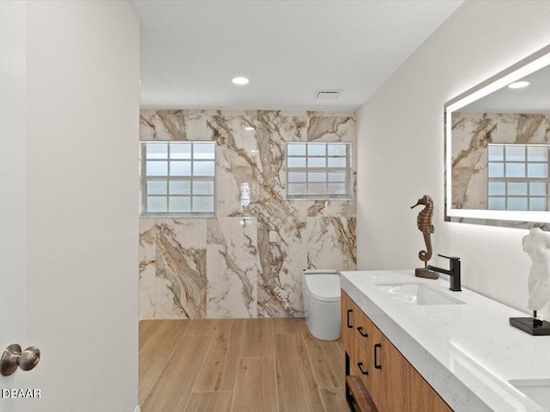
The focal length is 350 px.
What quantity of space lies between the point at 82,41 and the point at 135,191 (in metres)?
0.88

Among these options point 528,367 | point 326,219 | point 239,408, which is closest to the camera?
point 528,367

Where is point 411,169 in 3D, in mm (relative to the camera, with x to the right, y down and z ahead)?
(1066, -285, 2781)

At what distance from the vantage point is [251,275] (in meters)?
4.36

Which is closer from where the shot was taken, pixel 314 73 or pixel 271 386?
pixel 271 386

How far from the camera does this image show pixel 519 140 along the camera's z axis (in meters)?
1.59

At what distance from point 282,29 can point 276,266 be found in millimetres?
2799

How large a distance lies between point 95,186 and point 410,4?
1987mm

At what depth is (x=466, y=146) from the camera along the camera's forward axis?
6.44 ft

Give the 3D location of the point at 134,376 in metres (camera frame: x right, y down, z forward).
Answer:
(-0.86, 1.05, 2.16)

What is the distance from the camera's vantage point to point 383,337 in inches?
63.1

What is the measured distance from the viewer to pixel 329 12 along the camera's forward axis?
2.15 metres

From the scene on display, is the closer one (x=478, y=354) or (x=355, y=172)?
(x=478, y=354)

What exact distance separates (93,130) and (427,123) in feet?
6.88

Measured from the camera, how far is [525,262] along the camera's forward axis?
5.18ft

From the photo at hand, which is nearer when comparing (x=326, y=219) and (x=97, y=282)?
(x=97, y=282)

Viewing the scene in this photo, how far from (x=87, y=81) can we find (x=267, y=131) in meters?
2.96

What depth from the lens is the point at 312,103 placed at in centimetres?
412

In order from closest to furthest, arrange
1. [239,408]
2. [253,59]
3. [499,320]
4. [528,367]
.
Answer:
[528,367]
[499,320]
[239,408]
[253,59]

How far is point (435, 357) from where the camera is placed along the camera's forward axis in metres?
1.10

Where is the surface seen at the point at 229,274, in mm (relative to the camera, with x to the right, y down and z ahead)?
(-567, 840, 4343)

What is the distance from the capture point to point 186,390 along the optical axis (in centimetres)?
264

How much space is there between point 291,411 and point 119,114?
2.15 metres
